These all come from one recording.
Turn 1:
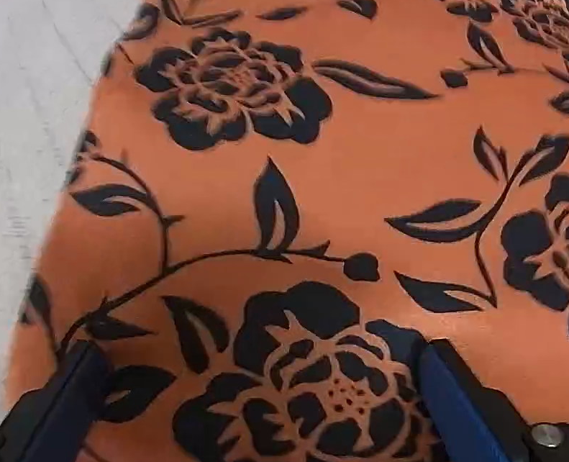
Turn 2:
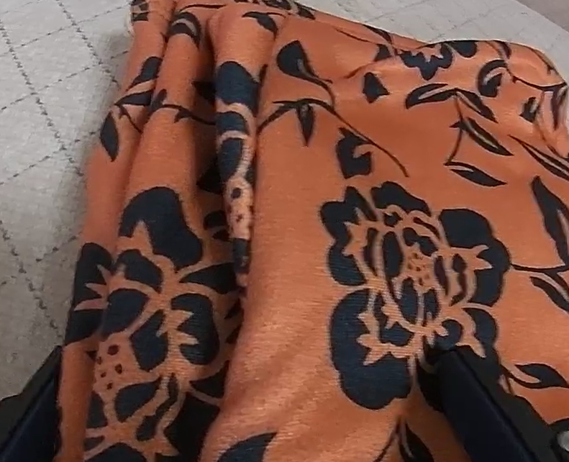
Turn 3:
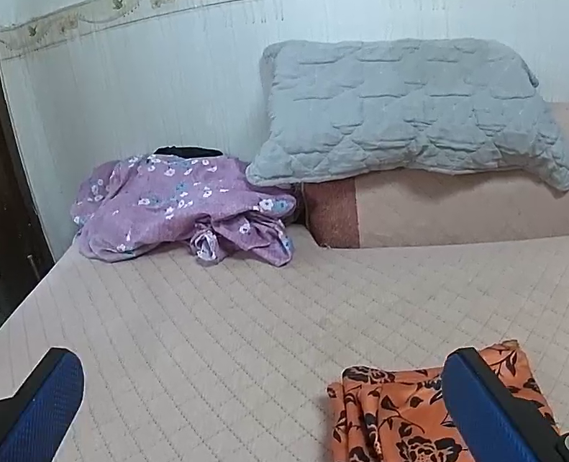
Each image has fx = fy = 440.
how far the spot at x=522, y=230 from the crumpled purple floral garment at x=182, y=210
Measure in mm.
678 millimeters
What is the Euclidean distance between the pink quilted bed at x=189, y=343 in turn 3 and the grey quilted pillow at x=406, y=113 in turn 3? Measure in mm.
542 millimeters
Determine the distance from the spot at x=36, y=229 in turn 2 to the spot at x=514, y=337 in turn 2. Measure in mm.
152 millimeters
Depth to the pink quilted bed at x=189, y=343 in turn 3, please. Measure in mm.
623 millimeters
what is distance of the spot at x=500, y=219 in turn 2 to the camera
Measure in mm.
132 millimeters
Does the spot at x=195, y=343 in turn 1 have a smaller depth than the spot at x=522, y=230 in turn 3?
yes
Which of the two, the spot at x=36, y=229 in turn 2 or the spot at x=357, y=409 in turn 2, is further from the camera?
the spot at x=36, y=229 in turn 2
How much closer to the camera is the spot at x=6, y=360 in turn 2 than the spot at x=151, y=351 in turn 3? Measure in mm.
501 millimeters
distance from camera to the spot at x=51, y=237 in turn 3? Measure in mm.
1252 millimeters
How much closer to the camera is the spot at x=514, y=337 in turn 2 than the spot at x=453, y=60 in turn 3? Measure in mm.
737 millimeters
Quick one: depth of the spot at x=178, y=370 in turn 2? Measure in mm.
88 millimeters
